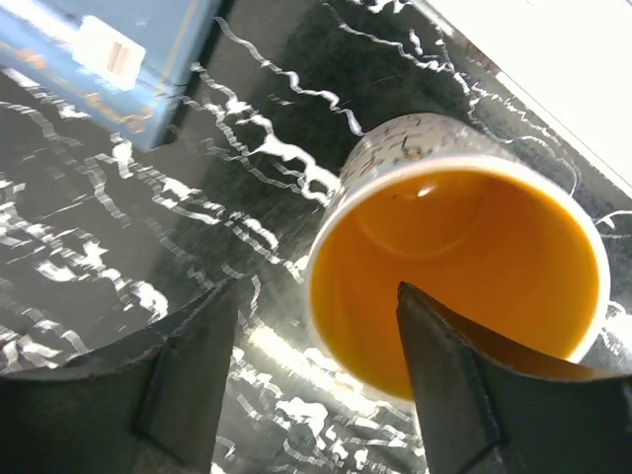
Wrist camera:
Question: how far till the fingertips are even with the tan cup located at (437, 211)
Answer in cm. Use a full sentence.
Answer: The forward offset of the tan cup located at (437, 211) from the gripper's fingertips along the approach axis is 7.0 cm.

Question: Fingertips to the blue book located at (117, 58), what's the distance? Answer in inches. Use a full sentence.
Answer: The blue book located at (117, 58) lies roughly 6.4 in from the fingertips.

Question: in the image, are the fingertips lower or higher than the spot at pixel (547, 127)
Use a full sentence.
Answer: The fingertips are lower in the image.

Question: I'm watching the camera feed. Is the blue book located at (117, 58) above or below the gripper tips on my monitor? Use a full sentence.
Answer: The blue book located at (117, 58) appears above the gripper tips in the frame.

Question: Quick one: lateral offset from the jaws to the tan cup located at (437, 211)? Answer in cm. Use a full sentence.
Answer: The off-center distance of the tan cup located at (437, 211) from the gripper centerline is 6.8 cm to the right.

